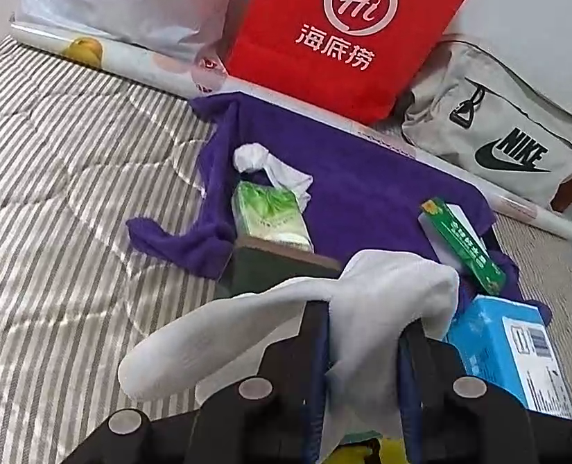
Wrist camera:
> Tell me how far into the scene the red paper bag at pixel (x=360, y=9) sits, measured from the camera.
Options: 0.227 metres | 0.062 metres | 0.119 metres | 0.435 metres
0.435 metres
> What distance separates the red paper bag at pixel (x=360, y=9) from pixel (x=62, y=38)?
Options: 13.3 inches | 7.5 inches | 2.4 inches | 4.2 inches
13.3 inches
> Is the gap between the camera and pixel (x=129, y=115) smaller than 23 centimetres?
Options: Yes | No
No
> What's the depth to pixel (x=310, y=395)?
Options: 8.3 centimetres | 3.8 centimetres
8.3 centimetres
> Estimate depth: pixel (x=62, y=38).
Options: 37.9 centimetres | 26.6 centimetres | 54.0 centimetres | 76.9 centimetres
37.9 centimetres
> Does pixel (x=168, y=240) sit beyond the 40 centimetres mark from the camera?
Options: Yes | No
No
